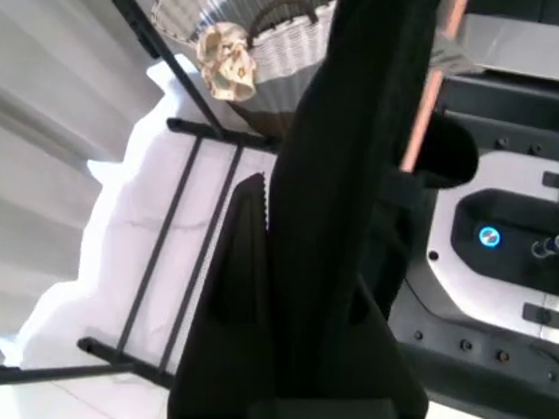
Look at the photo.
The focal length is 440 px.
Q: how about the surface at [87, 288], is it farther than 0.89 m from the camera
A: yes
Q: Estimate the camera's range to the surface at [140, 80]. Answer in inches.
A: It's about 55.6 in away.
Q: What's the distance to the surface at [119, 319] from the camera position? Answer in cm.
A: Looks like 121.9 cm.
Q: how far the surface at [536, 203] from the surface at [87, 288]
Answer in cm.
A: ~121.9 cm
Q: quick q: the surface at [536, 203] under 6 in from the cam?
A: no
